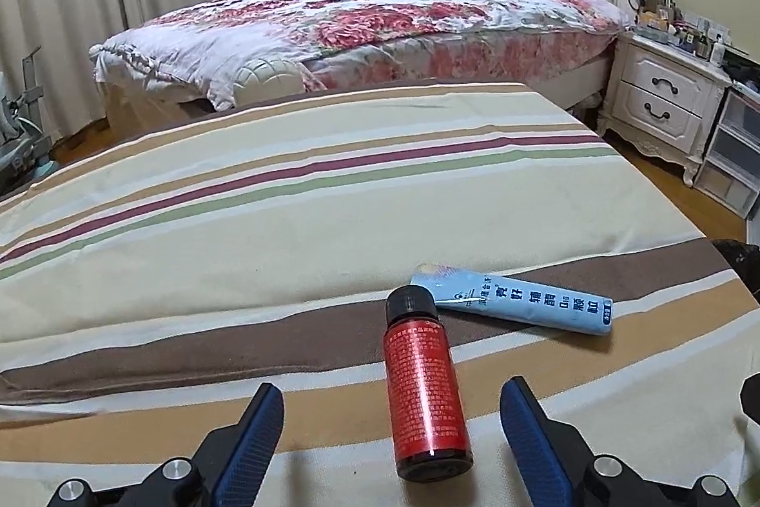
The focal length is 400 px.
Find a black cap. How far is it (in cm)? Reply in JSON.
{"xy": [410, 304], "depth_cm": 14.6}
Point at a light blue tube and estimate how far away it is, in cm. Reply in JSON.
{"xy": [515, 302], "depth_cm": 15.7}
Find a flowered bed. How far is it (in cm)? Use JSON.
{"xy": [386, 11], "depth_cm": 62.8}
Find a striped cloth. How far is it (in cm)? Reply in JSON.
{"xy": [257, 218], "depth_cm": 21.3}
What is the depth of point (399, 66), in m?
0.594
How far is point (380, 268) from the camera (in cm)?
18.4
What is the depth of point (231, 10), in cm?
87.8
